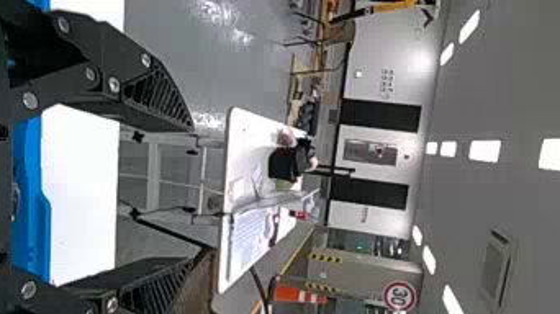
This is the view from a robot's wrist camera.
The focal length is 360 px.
width (the round red-rimmed sign):
46 centimeters
depth of the round red-rimmed sign:
506 centimeters
